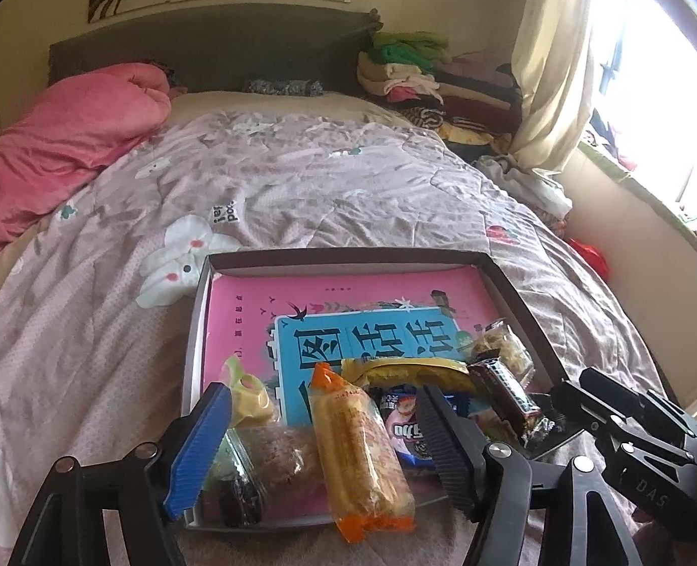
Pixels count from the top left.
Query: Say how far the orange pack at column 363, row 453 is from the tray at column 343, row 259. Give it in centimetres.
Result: roughly 20.1 cm
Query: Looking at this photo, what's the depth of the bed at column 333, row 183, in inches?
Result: That's 19.9 in.
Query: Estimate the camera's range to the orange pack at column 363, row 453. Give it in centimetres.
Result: Its depth is about 13.2 cm.
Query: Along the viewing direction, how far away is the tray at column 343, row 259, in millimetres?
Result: Close to 304 mm.
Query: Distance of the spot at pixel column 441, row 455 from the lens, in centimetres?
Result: That's 8.5 cm.
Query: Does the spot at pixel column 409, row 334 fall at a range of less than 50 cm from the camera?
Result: Yes
